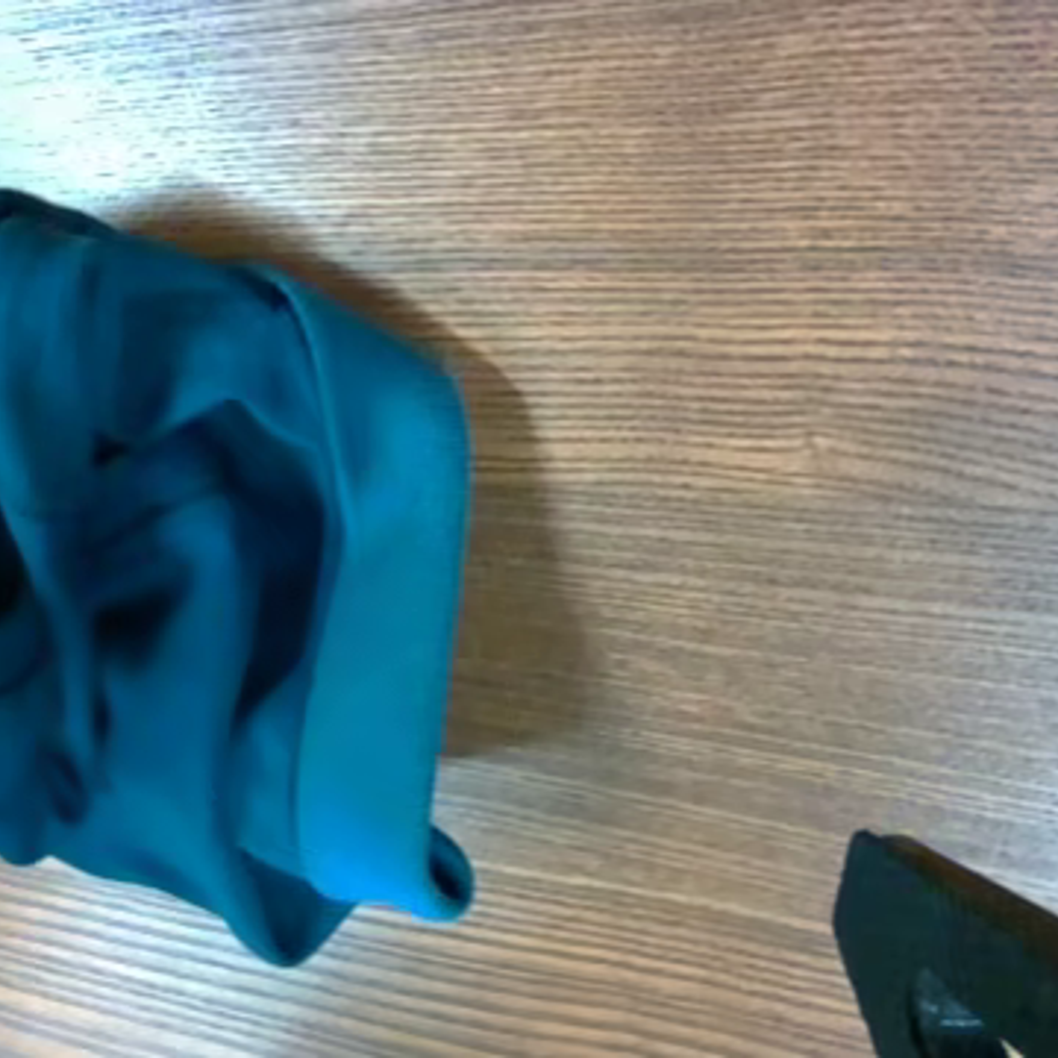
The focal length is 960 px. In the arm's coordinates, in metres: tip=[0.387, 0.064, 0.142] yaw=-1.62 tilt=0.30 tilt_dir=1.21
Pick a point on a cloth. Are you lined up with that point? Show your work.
Cloth: at (154, 568)
Where the gripper would land: (584, 472)
Gap right in the image: about -0.096 m
Gap up in the image: about -0.022 m
Image right, in the arm's axes = (cos(yaw), sin(yaw)) = (cos(-1.62), sin(-1.62)) = (-0.049, -0.999)
Image up, in the arm's axes = (-sin(yaw), cos(yaw)) = (0.999, -0.049)
Move = gap right * image right + gap up * image up = -0.096 * (-0.049, -0.999) + (-0.022) * (0.999, -0.049) = (-0.017, 0.097) m
New position = tip + move = (0.387, 0.064) + (-0.017, 0.097) = (0.370, 0.161) m
Length of the move = sqrt((-0.017)^2 + 0.097^2) = 0.098 m
Lined up (within 0.02 m)? 0.098 >= 0.02, so no
